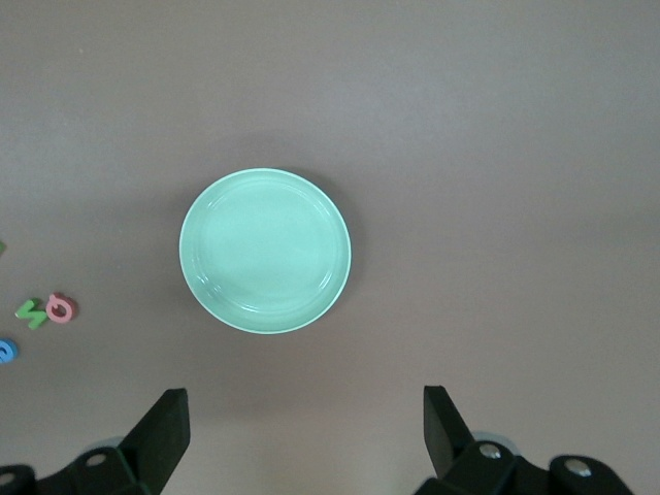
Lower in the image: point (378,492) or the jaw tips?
point (378,492)

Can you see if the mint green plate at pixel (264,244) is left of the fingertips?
yes

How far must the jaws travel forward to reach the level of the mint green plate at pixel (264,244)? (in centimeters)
32.2cm

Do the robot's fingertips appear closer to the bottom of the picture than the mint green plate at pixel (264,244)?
yes

